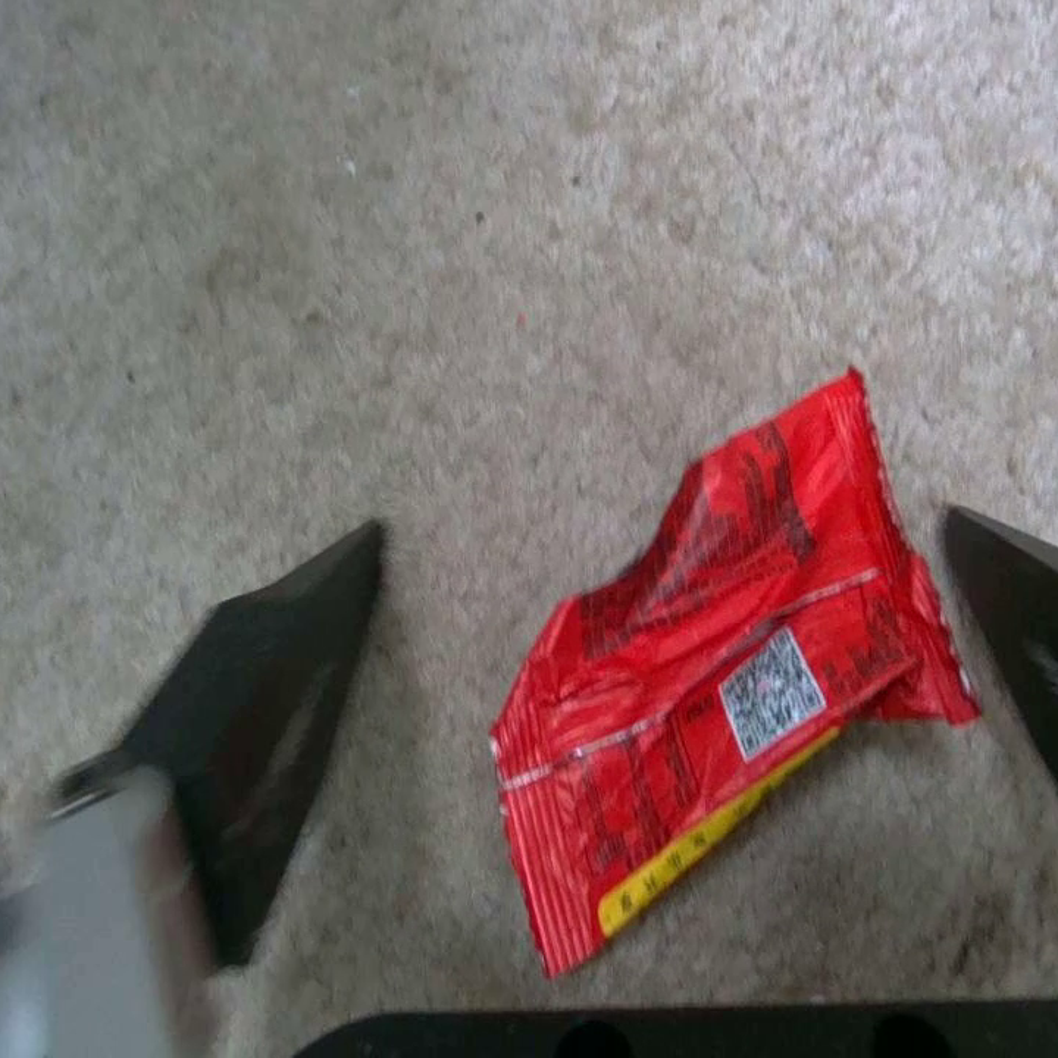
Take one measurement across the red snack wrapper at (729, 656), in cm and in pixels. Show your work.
Physical size: about 6.5 cm
Edges: (500, 799), (909, 544)
Size in the image = sqrt((909 - 500)^2 + (799 - 544)^2) = 482 px
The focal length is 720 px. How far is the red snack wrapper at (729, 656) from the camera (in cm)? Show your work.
Depth = focal length * physical size / size in the image = 720 * 6.5 / 482 = 9.7 cm
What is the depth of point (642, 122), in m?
0.14
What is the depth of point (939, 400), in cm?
12.3
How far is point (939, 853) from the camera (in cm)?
10.6
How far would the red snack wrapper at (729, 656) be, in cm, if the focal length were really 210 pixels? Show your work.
Depth = focal length * physical size / size in the image = 210 * 6.5 / 482 = 2.8 cm
